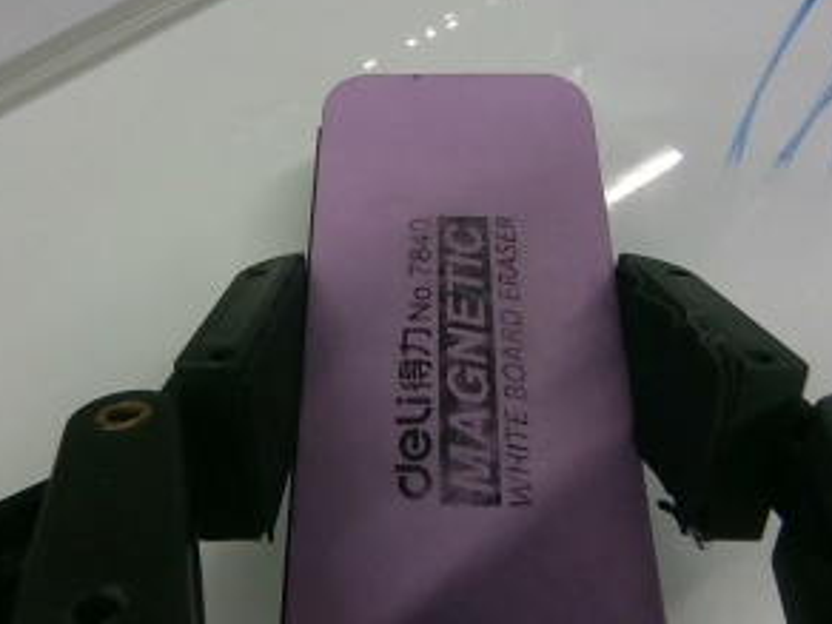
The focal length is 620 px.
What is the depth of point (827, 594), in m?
0.06
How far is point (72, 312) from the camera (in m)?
0.14
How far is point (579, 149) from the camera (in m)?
0.10
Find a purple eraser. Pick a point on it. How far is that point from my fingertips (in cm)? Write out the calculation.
Where the fingertips would meet: at (454, 323), depth ≈ 11.4 cm
Purple eraser: at (471, 508), depth ≈ 7.8 cm
Forward = object depth − fingertip depth = 7.8 − 11.4 = -3.6 cm
Right of the fingertips ≈ -0.1 cm
Down from the fingertips ≈ 2.1 cm
Straight-line distance = √(forward² + right² + down²) = √((-3.6)² + (-0.1)² + 2.1²) = 4.2 cm
